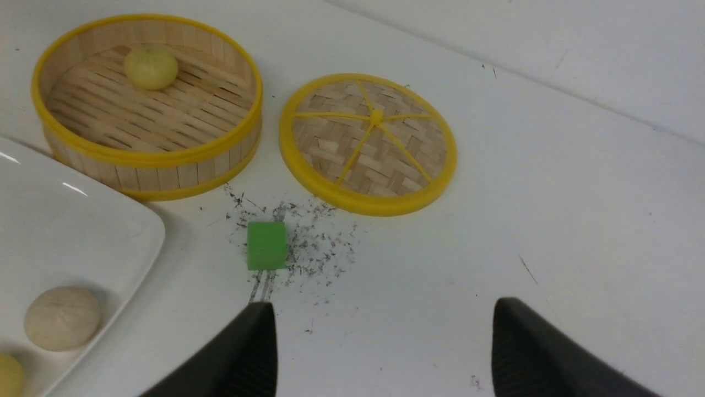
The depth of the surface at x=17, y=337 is 399 millimetres.
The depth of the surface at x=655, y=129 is 769 millimetres.
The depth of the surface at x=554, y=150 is 688 millimetres.
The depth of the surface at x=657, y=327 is 545 millimetres.
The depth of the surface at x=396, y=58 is 738 millimetres.
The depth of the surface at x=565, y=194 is 640 millimetres.
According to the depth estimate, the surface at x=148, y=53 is 549 millimetres from the camera.
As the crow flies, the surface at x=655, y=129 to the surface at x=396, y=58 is 411 millimetres.
